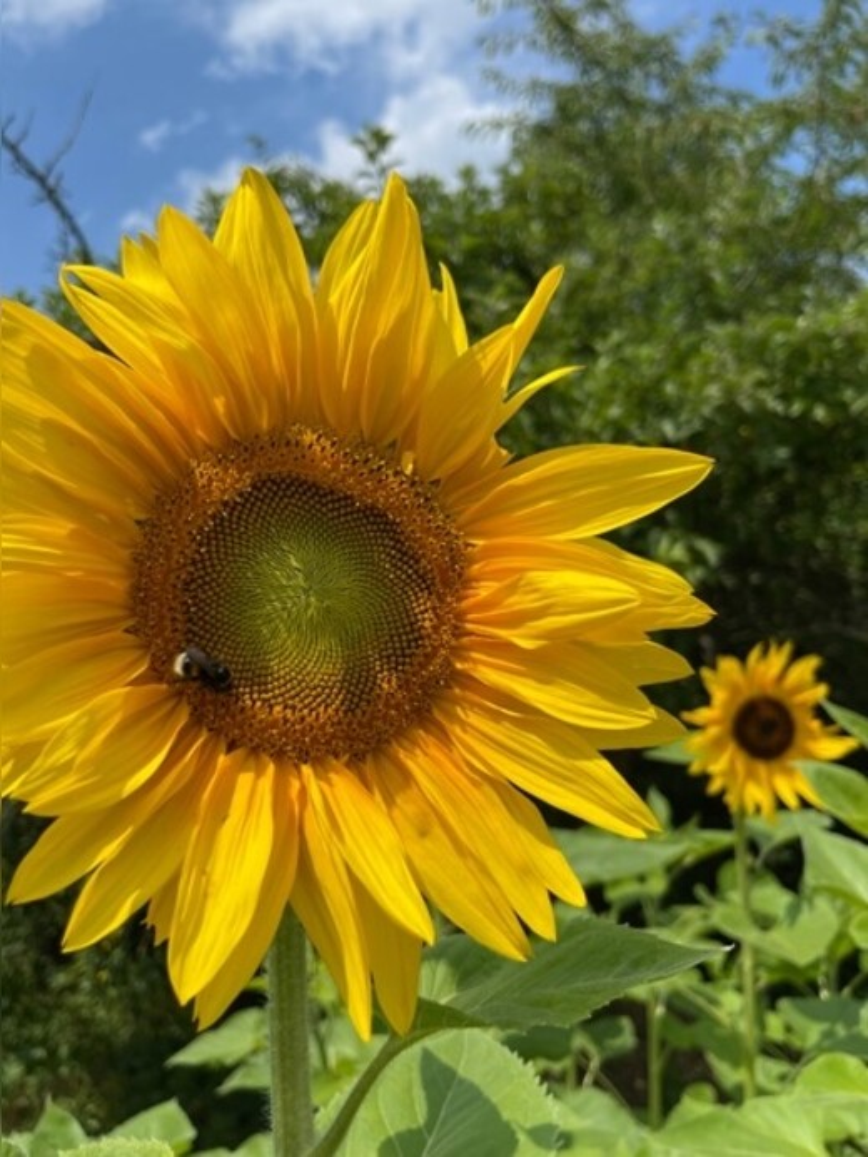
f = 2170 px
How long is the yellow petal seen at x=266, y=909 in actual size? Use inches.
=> 3.2in
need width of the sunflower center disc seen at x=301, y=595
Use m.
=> 0.109m
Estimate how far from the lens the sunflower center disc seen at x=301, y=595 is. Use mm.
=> 735mm
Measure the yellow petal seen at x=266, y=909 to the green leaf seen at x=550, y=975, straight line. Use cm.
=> 9.9cm
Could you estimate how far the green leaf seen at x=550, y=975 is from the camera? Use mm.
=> 701mm
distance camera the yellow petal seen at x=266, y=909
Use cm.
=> 66.5cm
